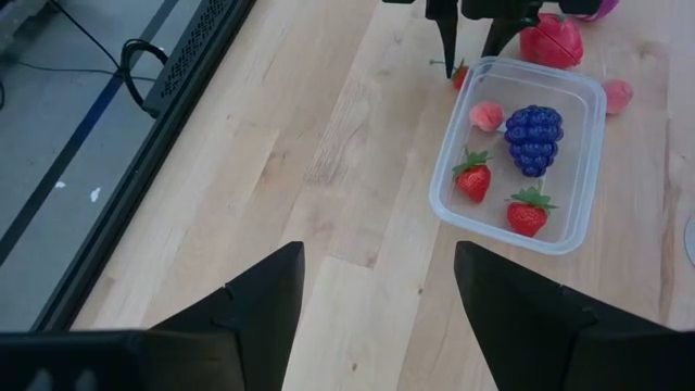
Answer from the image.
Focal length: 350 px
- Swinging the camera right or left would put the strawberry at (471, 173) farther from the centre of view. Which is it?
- left
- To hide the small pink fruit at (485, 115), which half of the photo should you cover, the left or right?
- right
